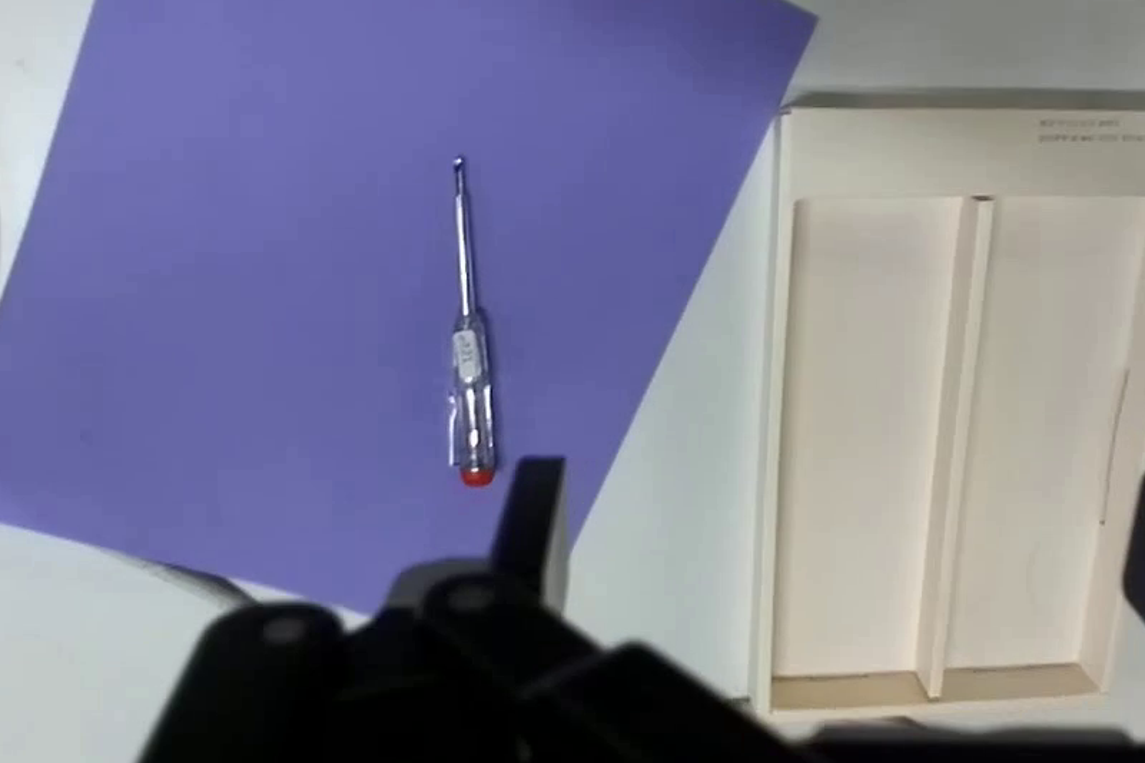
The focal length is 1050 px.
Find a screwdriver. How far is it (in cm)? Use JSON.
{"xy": [471, 404], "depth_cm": 45.9}
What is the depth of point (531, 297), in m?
0.454
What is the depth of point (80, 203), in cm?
41.8
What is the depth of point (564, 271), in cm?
45.3
